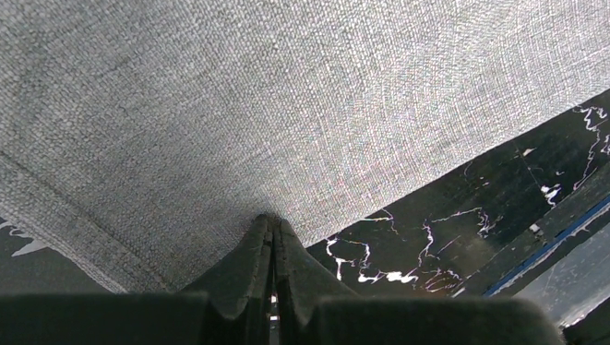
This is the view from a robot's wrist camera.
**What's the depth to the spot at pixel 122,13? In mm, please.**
81 millimeters

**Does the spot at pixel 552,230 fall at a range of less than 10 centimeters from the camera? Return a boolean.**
false

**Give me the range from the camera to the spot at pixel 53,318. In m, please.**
0.031 meters

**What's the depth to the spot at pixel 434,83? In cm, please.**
13.4 centimeters

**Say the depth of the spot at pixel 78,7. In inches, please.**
3.0 inches

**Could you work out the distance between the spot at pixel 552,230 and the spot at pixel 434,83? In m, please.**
0.242 meters

